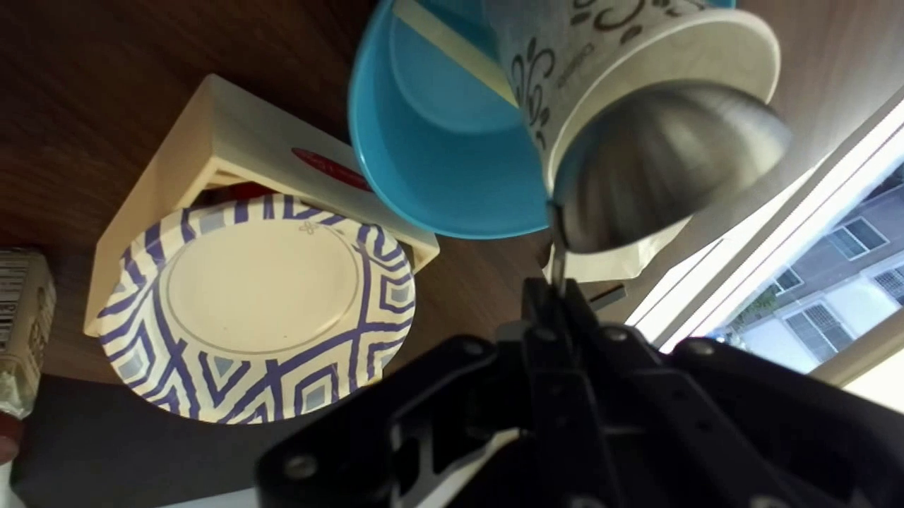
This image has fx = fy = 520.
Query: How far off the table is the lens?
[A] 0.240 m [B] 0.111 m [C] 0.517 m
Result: A
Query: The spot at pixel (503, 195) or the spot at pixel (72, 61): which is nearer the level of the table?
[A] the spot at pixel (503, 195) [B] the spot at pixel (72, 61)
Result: B
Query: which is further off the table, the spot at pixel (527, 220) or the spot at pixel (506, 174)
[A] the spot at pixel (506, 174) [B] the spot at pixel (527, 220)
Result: B
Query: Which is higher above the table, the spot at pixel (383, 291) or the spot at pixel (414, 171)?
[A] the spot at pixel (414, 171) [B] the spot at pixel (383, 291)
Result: B
